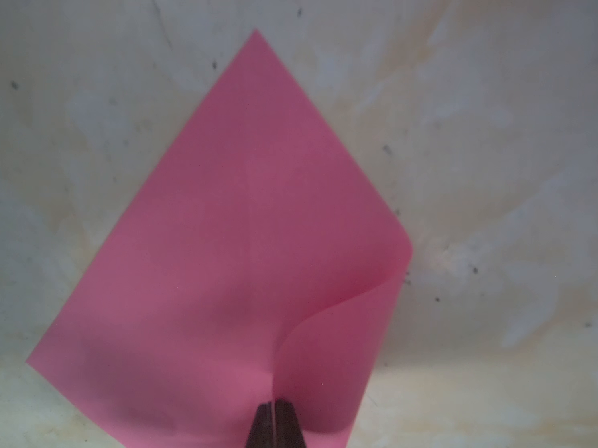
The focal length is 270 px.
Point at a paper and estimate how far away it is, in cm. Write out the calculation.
Location: (230, 305)
Edge pixels: (132, 200), (370, 369)
Span in pixels = sqrt((370 - 132)^2 + (369 - 200)^2) = 292 px
True span ≈ 9.6 cm
Depth = focal length * true span / span in pixels = 270 * 9.6 / 292 = 8.9 cm
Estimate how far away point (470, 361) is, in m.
0.09
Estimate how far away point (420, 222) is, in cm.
7.3
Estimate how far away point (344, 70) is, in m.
0.06
